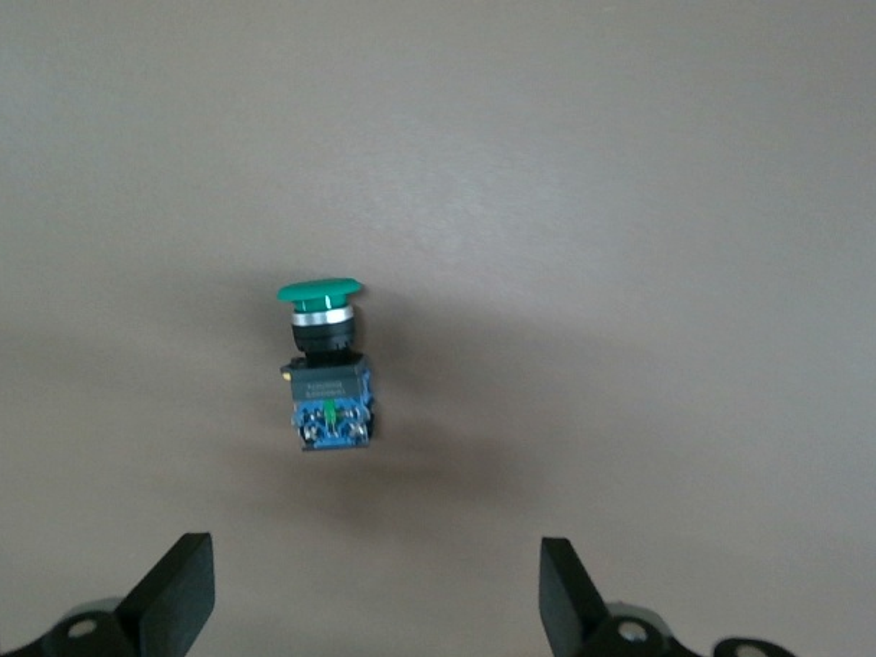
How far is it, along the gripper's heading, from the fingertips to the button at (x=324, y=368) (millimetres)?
Roughly 98mm ahead of the tips.
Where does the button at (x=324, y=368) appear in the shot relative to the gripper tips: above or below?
The button at (x=324, y=368) appears above the gripper tips in the shot.
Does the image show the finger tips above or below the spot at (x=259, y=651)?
The finger tips appear above the spot at (x=259, y=651) in the image.
